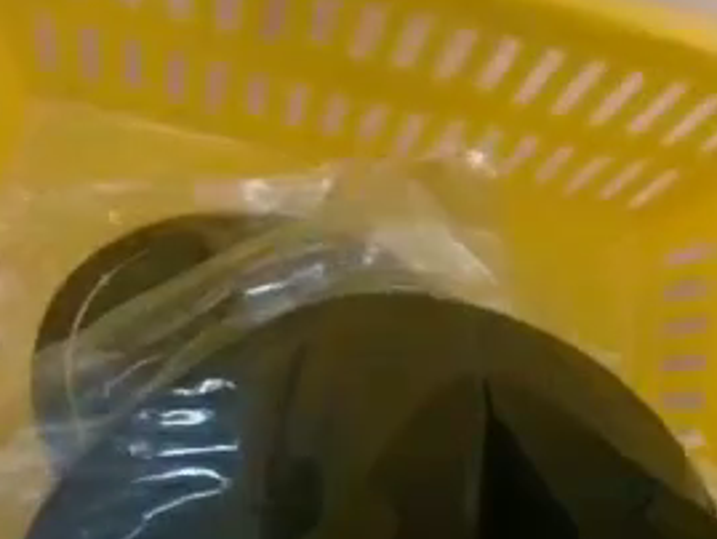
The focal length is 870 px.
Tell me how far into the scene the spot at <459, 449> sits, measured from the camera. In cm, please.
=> Approximately 8.1 cm.
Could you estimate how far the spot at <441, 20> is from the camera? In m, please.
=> Approximately 0.121 m.
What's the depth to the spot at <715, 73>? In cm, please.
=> Approximately 12.4 cm.
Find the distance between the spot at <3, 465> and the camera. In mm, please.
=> Approximately 137 mm.
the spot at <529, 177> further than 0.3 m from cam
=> No.
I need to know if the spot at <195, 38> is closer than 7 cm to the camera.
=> No.
